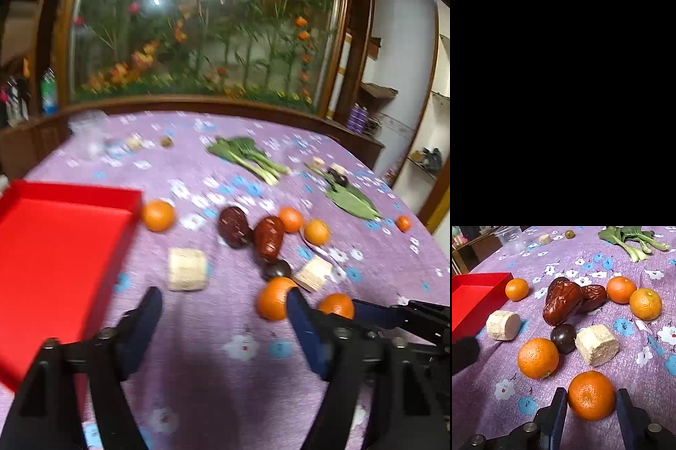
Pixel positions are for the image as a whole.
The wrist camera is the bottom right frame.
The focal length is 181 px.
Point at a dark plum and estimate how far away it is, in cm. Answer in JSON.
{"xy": [563, 337], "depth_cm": 16.1}
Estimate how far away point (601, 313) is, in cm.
19.6
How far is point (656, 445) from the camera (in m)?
0.066
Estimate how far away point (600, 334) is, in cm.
13.8
